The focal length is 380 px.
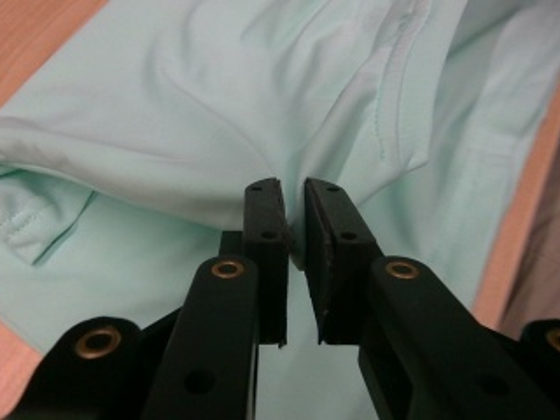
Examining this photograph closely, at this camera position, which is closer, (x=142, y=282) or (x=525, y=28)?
(x=142, y=282)

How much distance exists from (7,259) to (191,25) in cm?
13.9

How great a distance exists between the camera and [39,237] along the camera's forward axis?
14.9 centimetres

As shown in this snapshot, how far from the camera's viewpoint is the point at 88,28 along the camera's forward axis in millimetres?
196

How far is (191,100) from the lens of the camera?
0.557 feet

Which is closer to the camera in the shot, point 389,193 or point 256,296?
point 256,296

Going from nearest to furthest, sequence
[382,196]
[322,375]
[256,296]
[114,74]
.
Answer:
[256,296]
[322,375]
[382,196]
[114,74]

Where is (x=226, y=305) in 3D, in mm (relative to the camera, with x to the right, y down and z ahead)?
(-9, 16, 63)

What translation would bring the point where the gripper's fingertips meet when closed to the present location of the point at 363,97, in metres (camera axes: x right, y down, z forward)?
(0.022, -0.042, 0.005)

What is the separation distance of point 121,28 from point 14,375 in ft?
0.558

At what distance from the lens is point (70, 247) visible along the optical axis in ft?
0.496

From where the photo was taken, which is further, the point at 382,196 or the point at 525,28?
the point at 525,28

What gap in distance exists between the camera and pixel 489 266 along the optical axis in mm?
150

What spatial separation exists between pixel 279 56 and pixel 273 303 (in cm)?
13.4

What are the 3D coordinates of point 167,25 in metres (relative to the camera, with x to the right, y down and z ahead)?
(-0.059, -0.097, 0.196)

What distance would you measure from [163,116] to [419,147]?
0.362 ft

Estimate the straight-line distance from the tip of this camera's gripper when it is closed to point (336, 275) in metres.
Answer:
0.037

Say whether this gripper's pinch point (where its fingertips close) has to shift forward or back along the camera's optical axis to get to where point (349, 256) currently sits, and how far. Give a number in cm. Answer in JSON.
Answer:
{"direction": "back", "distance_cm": 3.7}

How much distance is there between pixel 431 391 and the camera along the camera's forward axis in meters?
0.052

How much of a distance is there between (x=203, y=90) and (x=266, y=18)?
0.055m

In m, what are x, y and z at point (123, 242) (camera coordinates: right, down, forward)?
(-0.063, 0.013, 0.150)

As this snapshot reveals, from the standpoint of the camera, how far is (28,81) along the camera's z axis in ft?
0.600

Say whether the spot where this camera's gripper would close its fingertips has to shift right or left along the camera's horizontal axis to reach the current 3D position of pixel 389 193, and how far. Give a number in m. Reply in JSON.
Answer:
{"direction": "right", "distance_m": 0.041}

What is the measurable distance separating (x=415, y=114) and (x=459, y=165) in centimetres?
6.3

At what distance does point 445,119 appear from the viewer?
6.97 inches

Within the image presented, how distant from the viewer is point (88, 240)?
152mm

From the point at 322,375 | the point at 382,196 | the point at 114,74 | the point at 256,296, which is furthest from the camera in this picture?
the point at 114,74
